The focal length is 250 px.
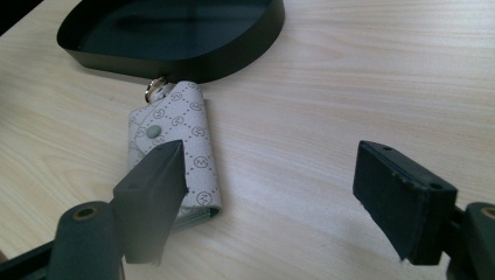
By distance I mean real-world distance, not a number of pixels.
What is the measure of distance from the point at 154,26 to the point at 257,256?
28.7 centimetres

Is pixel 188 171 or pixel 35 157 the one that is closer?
pixel 188 171

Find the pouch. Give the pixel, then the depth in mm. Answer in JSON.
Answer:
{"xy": [180, 116], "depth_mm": 178}

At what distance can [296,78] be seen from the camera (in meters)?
0.199

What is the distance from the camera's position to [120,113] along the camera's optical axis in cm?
24.1

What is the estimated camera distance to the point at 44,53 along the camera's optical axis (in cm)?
36.7

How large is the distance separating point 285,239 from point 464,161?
105 millimetres

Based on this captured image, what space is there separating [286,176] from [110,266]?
123mm

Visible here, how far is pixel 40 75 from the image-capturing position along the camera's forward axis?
1.097ft

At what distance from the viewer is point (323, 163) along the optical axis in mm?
157

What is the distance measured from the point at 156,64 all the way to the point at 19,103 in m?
0.220

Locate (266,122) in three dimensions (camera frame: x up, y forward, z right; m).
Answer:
(0.013, 0.186, 0.014)

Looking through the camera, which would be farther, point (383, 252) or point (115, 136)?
point (115, 136)

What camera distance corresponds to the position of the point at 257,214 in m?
0.153

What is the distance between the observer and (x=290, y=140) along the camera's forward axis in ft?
0.564

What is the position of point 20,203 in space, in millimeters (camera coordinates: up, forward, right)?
(-55, 216, -195)

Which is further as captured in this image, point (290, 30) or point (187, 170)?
point (290, 30)

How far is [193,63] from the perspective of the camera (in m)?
0.209
